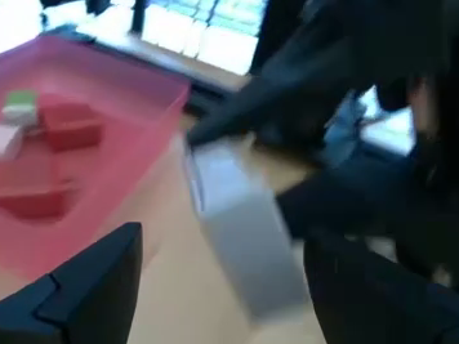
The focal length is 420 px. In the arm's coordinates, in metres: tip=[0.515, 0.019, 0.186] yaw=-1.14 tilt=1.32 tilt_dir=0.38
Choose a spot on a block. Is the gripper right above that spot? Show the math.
Block: at (244, 236)
Going straight down, the gripper lands at: (221, 241)
Offset right in the image ≈ 0.000 m
Offset up in the image ≈ -0.013 m
Image right, in the arm's axes = (cos(yaw), sin(yaw)) = (cos(-1.14), sin(-1.14)) = (0.418, -0.909)
Image up, in the arm's axes = (-sin(yaw), cos(yaw)) = (0.909, 0.418)
Move = offset right × image right + offset up × image up = 0.000 × (0.418, -0.909) + (-0.013) × (0.909, 0.418) = (-0.012, -0.005) m
Goal = tip + move = (0.515, 0.019) + (-0.012, -0.005) = (0.503, 0.014) m
Distance to move = √((-0.012)² + (-0.005)²) = 0.013 m
Lined up (within 0.02 m)? 0.013 < 0.02, so yes
